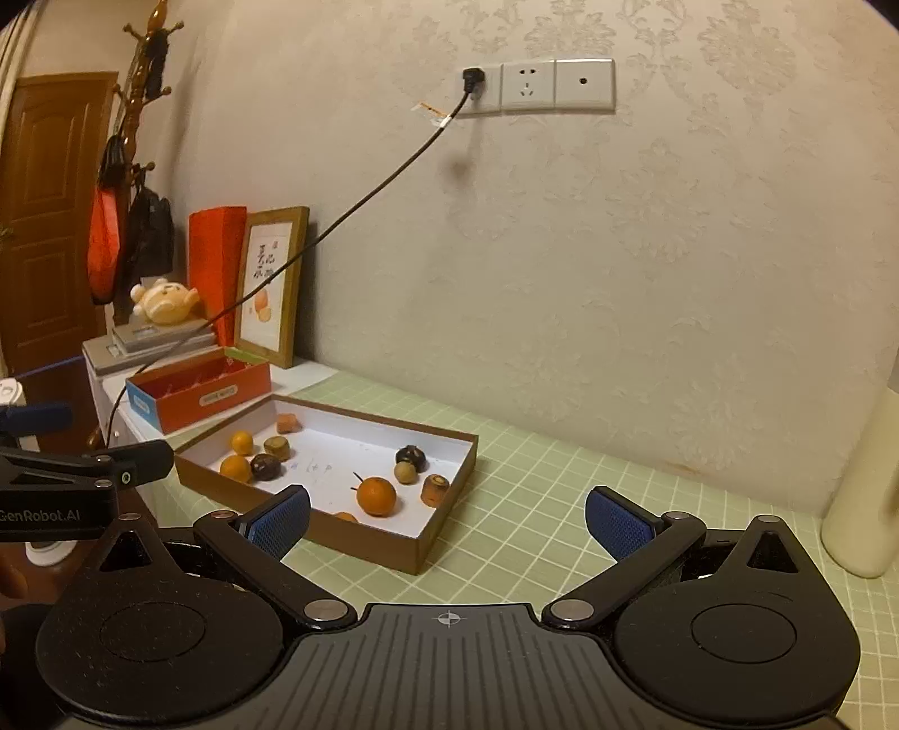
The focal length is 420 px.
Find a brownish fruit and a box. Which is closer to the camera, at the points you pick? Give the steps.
Brownish fruit: pixel (376, 495), depth: about 42.6 cm
Box: pixel (179, 393), depth: about 55.7 cm
Compare the depths: 42.6 < 55.7
Closer: brownish fruit
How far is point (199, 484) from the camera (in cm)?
42.2
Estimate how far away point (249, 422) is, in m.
0.565
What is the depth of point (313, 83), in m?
0.721
